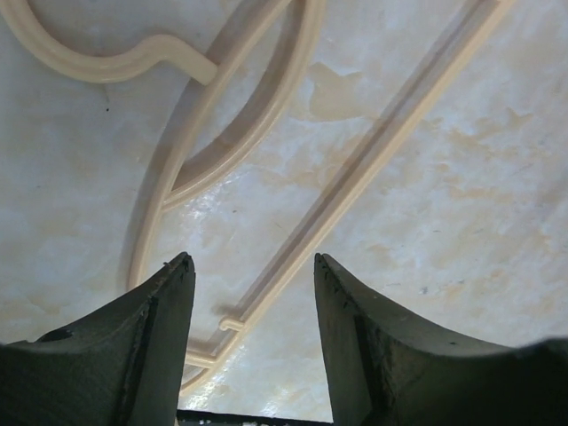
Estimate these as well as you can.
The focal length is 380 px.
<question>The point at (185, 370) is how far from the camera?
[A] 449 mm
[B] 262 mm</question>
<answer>B</answer>
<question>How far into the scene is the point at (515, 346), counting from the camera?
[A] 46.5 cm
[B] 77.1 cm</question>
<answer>A</answer>
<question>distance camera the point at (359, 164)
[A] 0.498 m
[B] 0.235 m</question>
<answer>B</answer>
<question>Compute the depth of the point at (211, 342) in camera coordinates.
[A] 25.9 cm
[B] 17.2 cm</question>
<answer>A</answer>
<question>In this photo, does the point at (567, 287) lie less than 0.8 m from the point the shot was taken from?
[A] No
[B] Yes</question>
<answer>B</answer>
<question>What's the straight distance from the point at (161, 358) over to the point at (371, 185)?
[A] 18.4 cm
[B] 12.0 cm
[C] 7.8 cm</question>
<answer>A</answer>
